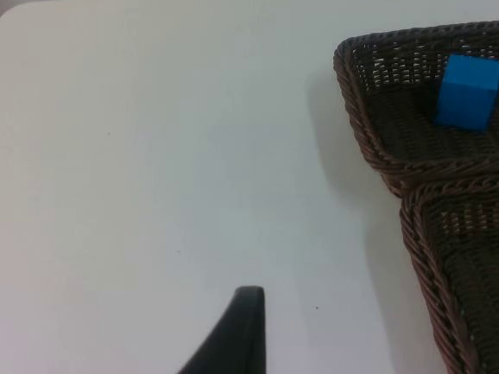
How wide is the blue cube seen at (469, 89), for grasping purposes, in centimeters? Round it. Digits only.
5

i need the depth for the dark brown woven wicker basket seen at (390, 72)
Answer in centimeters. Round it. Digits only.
56

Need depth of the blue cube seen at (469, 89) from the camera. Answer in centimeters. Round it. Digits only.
49

